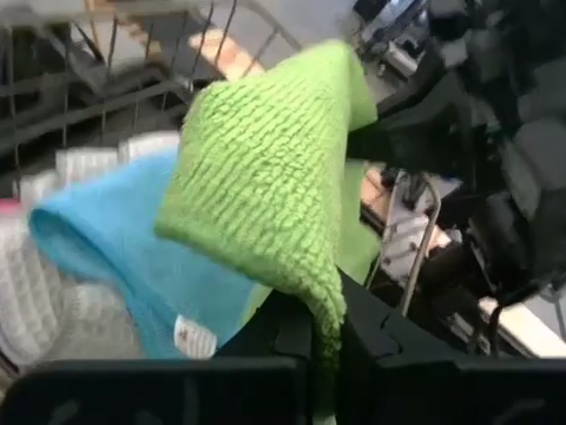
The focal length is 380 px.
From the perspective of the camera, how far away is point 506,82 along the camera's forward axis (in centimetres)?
19.3

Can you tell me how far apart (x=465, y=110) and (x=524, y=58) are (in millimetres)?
35

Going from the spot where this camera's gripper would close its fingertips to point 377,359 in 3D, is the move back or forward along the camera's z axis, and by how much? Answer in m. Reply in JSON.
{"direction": "back", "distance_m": 0.051}

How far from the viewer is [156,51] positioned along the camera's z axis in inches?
14.88

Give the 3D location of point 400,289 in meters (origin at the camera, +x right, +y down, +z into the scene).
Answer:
(0.123, 0.081, 0.400)

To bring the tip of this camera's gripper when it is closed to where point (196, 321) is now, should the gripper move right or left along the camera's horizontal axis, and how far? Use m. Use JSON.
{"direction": "left", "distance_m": 0.050}

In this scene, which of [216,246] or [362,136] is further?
[362,136]

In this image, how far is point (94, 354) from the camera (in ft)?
0.57

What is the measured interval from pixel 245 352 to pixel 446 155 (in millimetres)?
200

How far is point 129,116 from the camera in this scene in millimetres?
327

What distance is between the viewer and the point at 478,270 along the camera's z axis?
39.0cm

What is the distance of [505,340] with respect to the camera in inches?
18.49

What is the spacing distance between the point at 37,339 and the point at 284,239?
6.32 inches

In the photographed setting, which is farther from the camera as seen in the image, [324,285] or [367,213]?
[367,213]

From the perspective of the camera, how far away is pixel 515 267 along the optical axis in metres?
0.35

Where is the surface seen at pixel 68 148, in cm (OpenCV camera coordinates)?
(-15.9, -4.8, 28.1)

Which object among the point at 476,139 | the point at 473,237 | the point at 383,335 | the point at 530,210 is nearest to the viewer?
the point at 383,335

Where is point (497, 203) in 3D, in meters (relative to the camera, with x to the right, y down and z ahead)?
(0.204, -0.008, 0.364)

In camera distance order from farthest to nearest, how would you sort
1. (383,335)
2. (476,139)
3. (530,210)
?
1. (476,139)
2. (530,210)
3. (383,335)

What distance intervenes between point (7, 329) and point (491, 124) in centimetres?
25.7

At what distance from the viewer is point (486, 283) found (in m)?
0.39

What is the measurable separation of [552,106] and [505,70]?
0.098 ft

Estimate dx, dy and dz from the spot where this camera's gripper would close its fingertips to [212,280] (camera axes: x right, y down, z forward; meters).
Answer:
(-0.044, 0.014, 0.083)

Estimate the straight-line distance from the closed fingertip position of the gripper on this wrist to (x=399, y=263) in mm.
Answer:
331

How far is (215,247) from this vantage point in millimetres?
81
